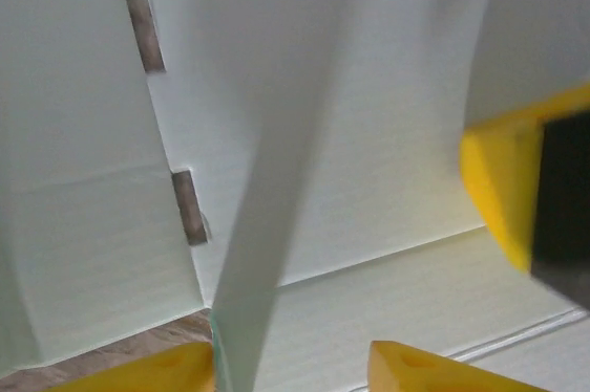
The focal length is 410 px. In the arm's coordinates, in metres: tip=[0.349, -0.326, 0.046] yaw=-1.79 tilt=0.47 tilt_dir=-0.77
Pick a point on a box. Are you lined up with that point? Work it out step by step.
Box: at (319, 89)
Spot straight below the gripper: (267, 329)
Offset right in the picture ≈ 0.014 m
Offset up in the picture ≈ 0.068 m
Picture right, in the arm's axes = (cos(yaw), sin(yaw)) = (cos(-1.79), sin(-1.79)) = (-0.217, -0.976)
Picture up, in the arm's axes = (-sin(yaw), cos(yaw)) = (0.976, -0.217)
Move = offset right × picture right + offset up × picture up = 0.014 × (-0.217, -0.976) + 0.068 × (0.976, -0.217) = (0.063, -0.028) m
Goal = tip + move = (0.349, -0.326) + (0.063, -0.028) = (0.412, -0.354) m
Distance to move = √(0.063² + (-0.028)²) = 0.069 m
Lined up (within 0.02 m)? 0.069 ≥ 0.02, so no
